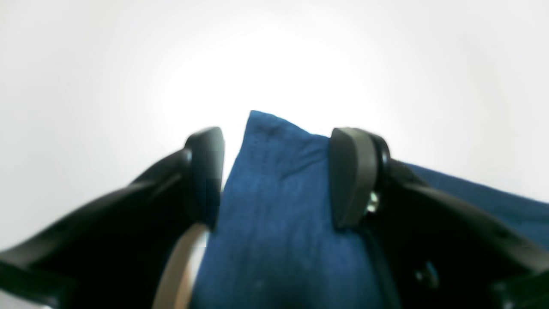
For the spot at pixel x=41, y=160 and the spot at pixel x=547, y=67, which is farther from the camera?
the spot at pixel x=547, y=67

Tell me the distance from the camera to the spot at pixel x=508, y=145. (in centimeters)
Around 12.0 centimeters.

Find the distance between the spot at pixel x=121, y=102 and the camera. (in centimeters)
Approximately 12.5 centimeters.

